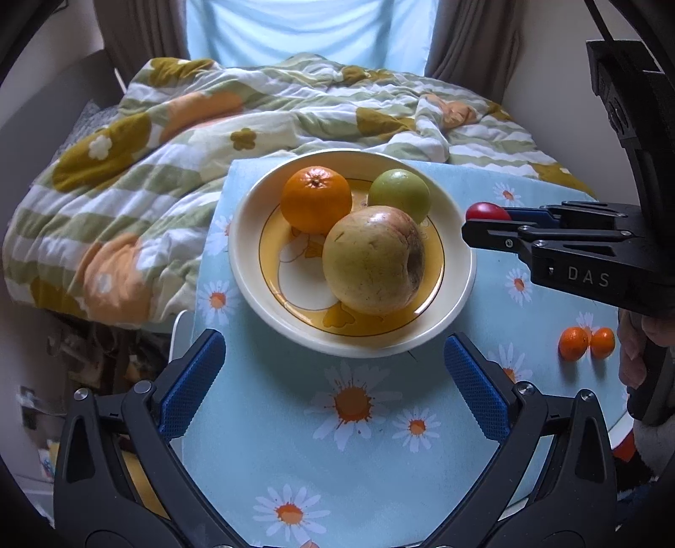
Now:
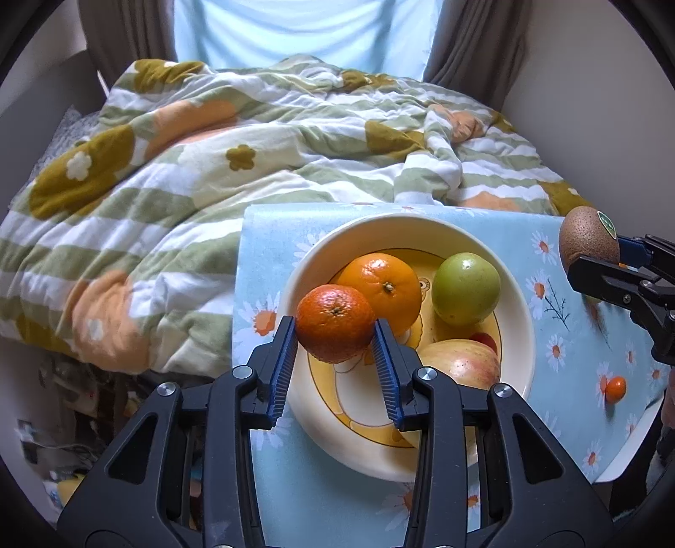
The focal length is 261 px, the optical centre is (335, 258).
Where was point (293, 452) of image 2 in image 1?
[235, 329]
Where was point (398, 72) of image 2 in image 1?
[399, 68]
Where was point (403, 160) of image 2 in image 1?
[389, 139]
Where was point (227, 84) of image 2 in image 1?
[233, 78]
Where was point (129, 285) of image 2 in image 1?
[138, 245]
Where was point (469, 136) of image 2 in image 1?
[461, 122]
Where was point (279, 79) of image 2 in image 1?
[282, 74]
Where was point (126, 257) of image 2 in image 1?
[138, 222]
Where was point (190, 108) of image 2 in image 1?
[200, 98]
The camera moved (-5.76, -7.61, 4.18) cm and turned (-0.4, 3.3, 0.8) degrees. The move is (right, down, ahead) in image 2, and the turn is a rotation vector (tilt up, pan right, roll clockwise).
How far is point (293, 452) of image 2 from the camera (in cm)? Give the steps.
Match in image 1: (235, 329)
Lens distortion: too large to triangulate
Depth by eye ≈ 13.7 cm
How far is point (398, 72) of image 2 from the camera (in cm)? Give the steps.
Match in image 1: (399, 68)
Lens distortion: too large to triangulate
Depth by eye ≈ 114.0 cm
